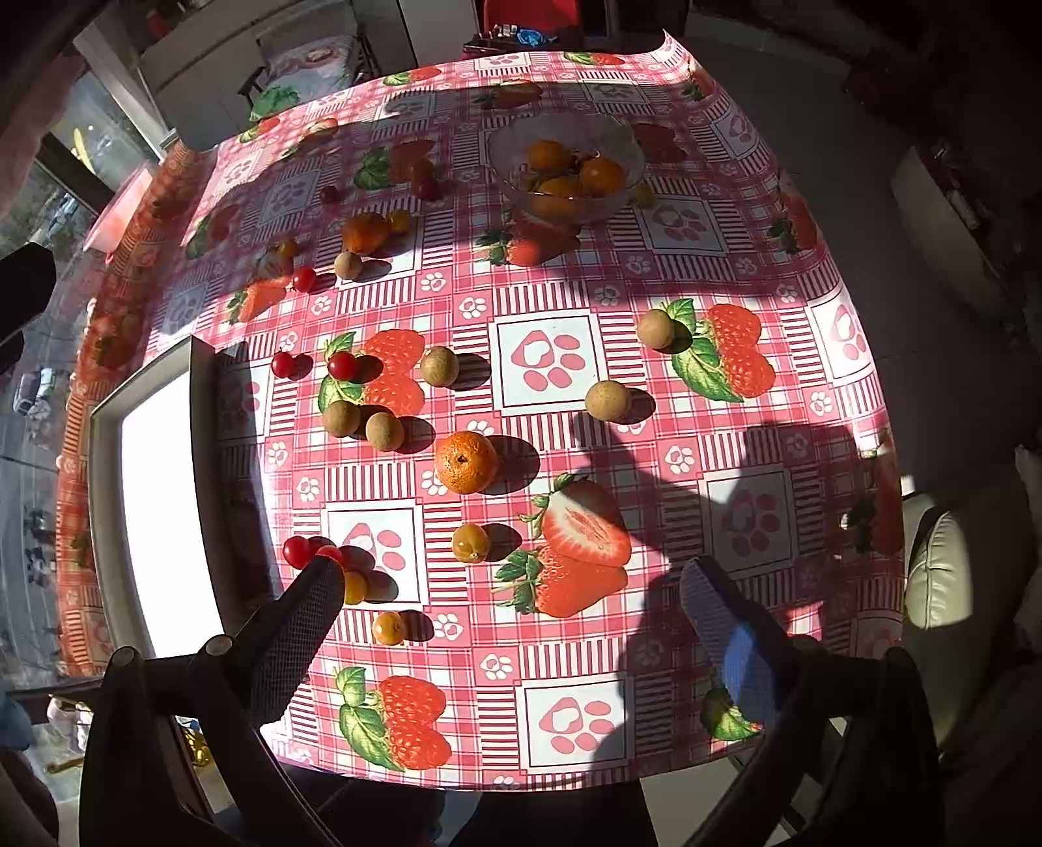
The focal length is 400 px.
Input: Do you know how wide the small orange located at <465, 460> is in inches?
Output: 1.4
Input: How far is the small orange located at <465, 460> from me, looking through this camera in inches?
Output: 8.7
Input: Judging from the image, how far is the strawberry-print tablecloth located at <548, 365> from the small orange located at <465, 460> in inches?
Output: 3.5
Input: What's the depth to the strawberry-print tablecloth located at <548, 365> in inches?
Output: 10.3
